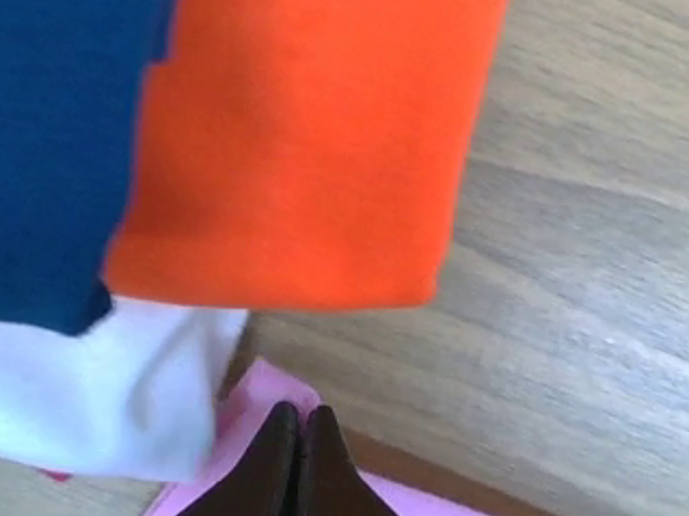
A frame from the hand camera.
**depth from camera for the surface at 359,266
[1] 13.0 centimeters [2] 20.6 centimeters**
[1]

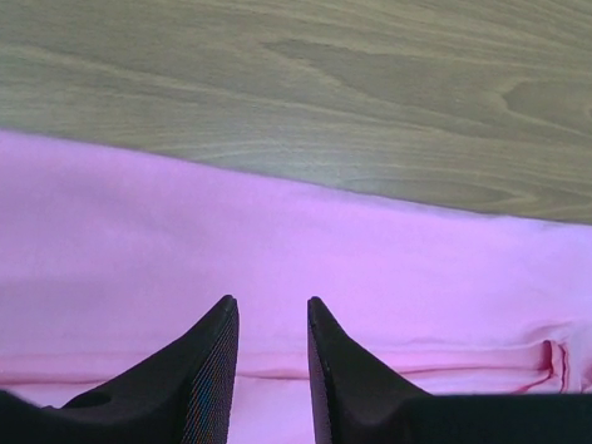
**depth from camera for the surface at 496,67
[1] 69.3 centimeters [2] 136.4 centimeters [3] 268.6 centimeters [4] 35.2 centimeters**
[4]

